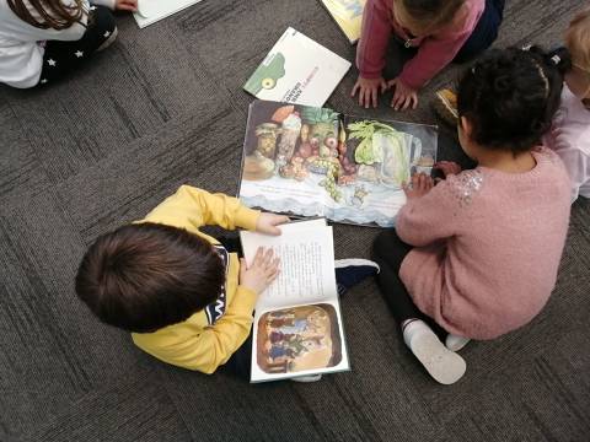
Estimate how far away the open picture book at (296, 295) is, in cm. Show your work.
Edges: (283, 224), (301, 379)
Real size: about 35.2 cm
Size in pixels = sqrt((301 - 283)^2 + (379 - 224)^2) = 156 px
Focal length: about 490 px
Distance = focal length * real size / size in pixels = 490 * 35.2 / 156 = 110.6 cm
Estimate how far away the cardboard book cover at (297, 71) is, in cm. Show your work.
Edges: (301, 32), (259, 99)
Real size: about 21.7 cm
Size in pixels = sqrt((301 - 259)^2 + (99 - 32)^2) = 79 px
Distance = focal length * real size / size in pixels = 490 * 21.7 / 79 = 134.6 cm
